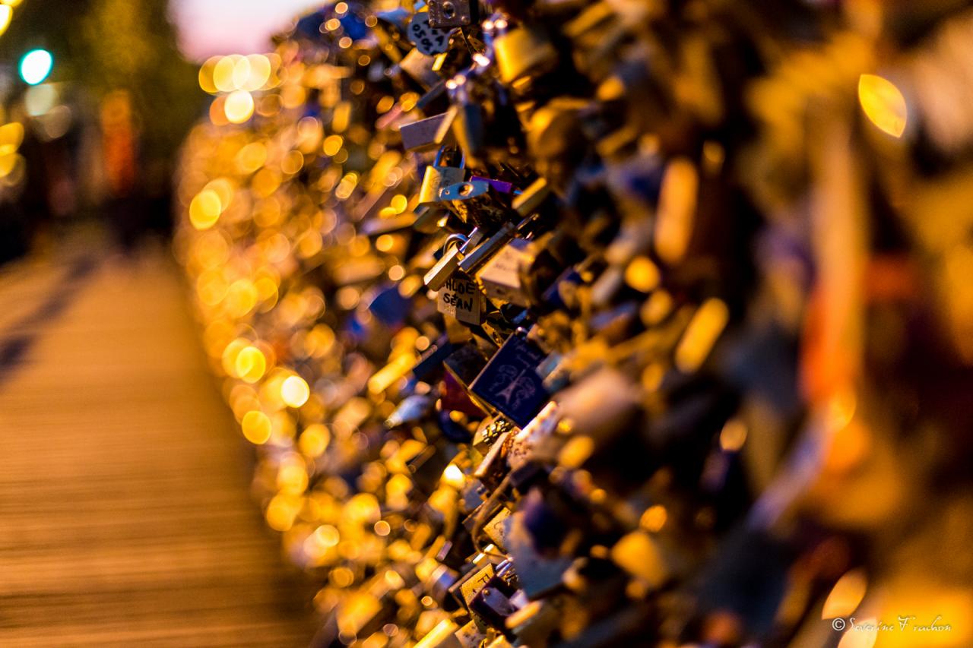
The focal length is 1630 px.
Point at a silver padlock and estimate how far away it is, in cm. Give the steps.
Position in the image: (451, 259)
Edge pixels: (427, 287), (476, 229)
Span in the image = sqrt((476 - 427)**2 + (287 - 229)**2) = 76 px
Actual span ~ 5.4 cm
Distance from the camera = focal length * actual span / span in the image = 1630 * 5.4 / 76 = 115.8 cm
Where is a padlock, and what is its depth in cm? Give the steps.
Position in the image: (513, 380)
Edge pixels: (511, 420), (515, 333)
Span in the image = sqrt((515 - 511)**2 + (420 - 333)**2) = 87 px
Actual span ~ 5.6 cm
Distance from the camera = focal length * actual span / span in the image = 1630 * 5.6 / 87 = 104.9 cm
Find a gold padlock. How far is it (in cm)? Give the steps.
Position in the image: (524, 54)
Edge pixels: (496, 56), (556, 49)
Span in the image = sqrt((556 - 496)**2 + (56 - 49)**2) = 60 px
Actual span ~ 3.5 cm
Distance from the camera = focal length * actual span / span in the image = 1630 * 3.5 / 60 = 95.1 cm
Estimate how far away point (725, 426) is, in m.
0.808
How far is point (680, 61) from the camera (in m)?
0.799
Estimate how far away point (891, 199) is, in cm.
72.3
